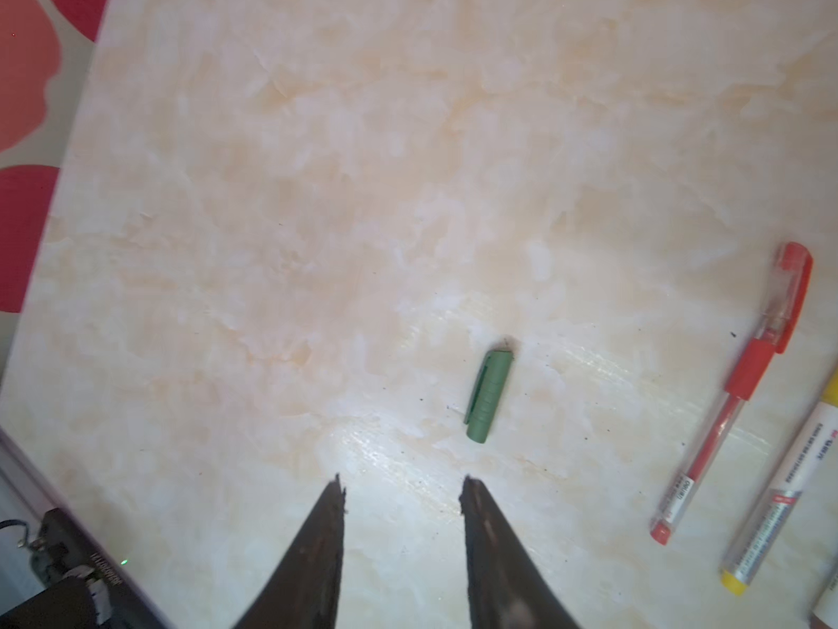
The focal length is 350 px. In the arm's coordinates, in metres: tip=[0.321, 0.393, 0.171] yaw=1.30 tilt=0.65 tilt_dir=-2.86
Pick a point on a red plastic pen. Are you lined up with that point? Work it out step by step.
Red plastic pen: pixel (792, 269)
Spot straight below the gripper: (479, 399)
Offset right in the picture ≈ 0.157 m
Offset up in the picture ≈ 0.070 m
Picture right, in the arm's axes = (cos(yaw), sin(yaw)) = (cos(1.30), sin(1.30)) = (0.267, 0.964)
Picture up, in the arm's axes = (-sin(yaw), cos(yaw)) = (-0.964, 0.267)
Move = offset right · picture right + offset up · picture up = 0.157 · (0.267, 0.964) + 0.070 · (-0.964, 0.267) = (-0.026, 0.170) m
Target = tip + move = (0.321, 0.393) + (-0.026, 0.170) = (0.295, 0.563) m
Distance to move = √((-0.026)² + 0.170²) = 0.172 m
Lined up (within 0.02 m)? 0.172 ≥ 0.02, so no
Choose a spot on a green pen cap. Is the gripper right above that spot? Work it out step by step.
Green pen cap: pixel (497, 362)
Spot straight below the gripper: (479, 399)
Offset right in the picture ≈ 0.012 m
Offset up in the picture ≈ 0.022 m
Picture right, in the arm's axes = (cos(yaw), sin(yaw)) = (cos(1.30), sin(1.30)) = (0.267, 0.964)
Picture up, in the arm's axes = (-sin(yaw), cos(yaw)) = (-0.964, 0.267)
Move = offset right · picture right + offset up · picture up = 0.012 · (0.267, 0.964) + 0.022 · (-0.964, 0.267) = (-0.018, 0.017) m
Target = tip + move = (0.321, 0.393) + (-0.018, 0.017) = (0.303, 0.410) m
Distance to move = √((-0.018)² + 0.017²) = 0.025 m
Lined up (within 0.02 m)? 0.025 ≥ 0.02, so no
